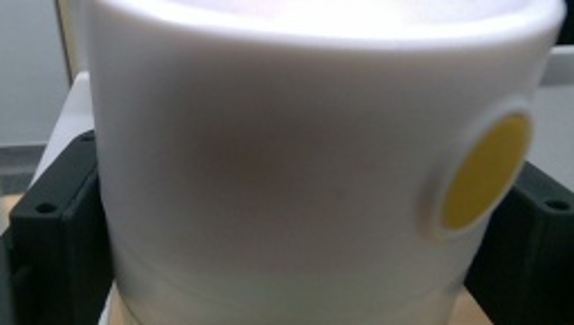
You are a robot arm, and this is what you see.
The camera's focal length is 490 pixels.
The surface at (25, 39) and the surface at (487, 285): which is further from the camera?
surface at (25, 39)
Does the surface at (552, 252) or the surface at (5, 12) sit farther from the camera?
surface at (5, 12)
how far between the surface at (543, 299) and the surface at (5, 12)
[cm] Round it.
148
